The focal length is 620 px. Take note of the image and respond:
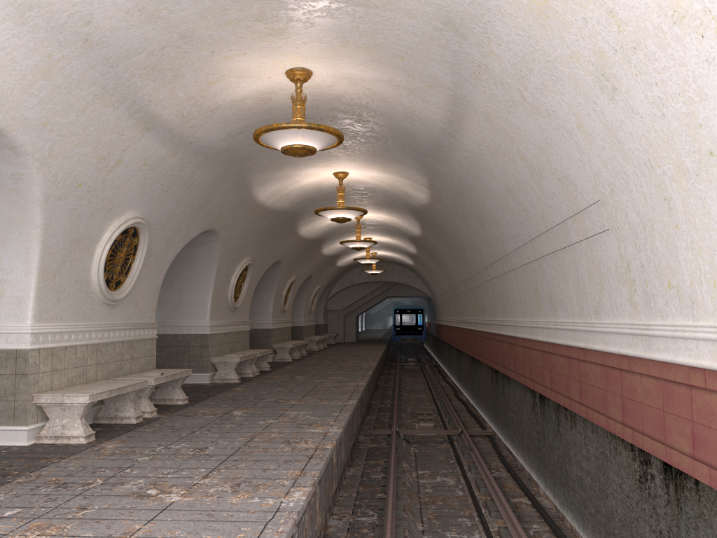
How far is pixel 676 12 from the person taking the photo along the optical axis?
116 inches

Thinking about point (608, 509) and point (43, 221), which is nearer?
point (608, 509)

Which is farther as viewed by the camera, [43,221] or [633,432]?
[43,221]

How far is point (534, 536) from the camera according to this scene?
21.4 feet

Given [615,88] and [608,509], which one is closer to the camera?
[615,88]

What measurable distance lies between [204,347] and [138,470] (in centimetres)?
721

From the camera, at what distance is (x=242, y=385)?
38.8ft

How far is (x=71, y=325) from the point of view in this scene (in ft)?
23.6

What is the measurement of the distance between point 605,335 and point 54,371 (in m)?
5.71

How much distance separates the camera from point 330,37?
19.7 ft

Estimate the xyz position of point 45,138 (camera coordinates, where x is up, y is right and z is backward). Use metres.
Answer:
(1.20, -2.87, -5.71)

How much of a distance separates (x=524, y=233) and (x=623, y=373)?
2.98m

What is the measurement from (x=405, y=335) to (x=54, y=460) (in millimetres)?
35566

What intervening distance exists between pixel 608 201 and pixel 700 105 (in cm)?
165

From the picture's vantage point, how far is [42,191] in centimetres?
609

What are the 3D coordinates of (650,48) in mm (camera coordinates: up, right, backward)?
(1167, 1545, -3290)

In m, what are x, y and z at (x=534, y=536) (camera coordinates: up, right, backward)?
(-2.80, 1.84, -6.50)

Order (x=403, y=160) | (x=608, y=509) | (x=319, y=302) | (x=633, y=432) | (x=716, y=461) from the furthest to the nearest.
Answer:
(x=319, y=302) → (x=403, y=160) → (x=608, y=509) → (x=633, y=432) → (x=716, y=461)

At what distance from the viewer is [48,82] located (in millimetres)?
5222

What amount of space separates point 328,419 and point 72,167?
4.14 metres

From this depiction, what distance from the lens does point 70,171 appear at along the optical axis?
20.8ft

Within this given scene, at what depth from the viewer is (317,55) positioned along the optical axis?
6478 mm

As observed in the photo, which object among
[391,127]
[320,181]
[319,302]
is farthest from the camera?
[319,302]
